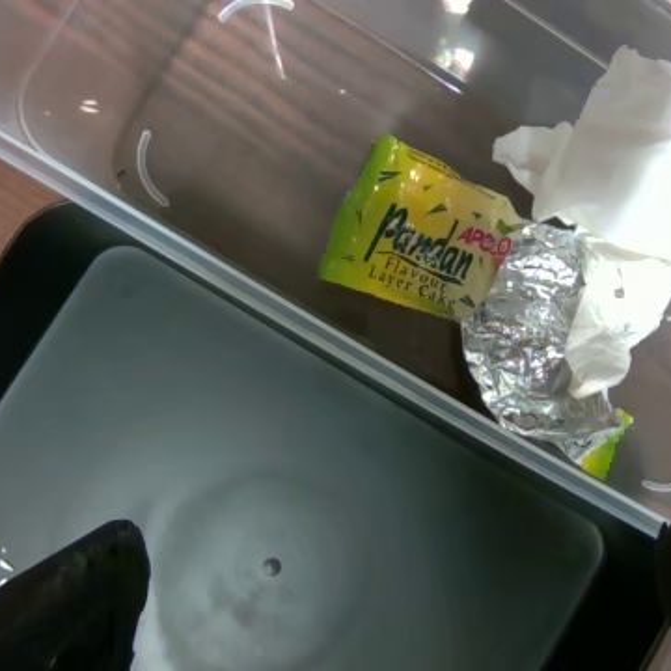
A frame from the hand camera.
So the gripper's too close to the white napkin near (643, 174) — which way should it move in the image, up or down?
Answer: down
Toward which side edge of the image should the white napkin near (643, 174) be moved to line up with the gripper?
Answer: left
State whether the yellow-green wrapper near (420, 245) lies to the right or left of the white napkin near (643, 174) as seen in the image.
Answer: left
